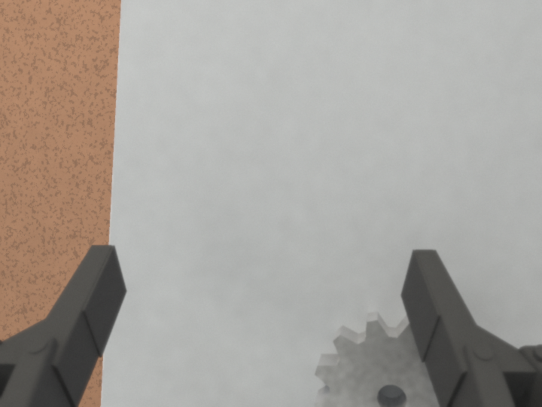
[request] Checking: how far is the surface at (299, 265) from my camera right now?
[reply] 175 millimeters
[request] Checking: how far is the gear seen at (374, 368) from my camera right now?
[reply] 157 millimeters
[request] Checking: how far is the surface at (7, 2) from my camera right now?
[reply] 1009 millimeters
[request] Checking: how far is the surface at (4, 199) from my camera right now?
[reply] 1020 millimeters
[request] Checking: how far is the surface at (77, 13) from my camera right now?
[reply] 965 millimeters
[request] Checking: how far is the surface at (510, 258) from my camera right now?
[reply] 157 millimeters
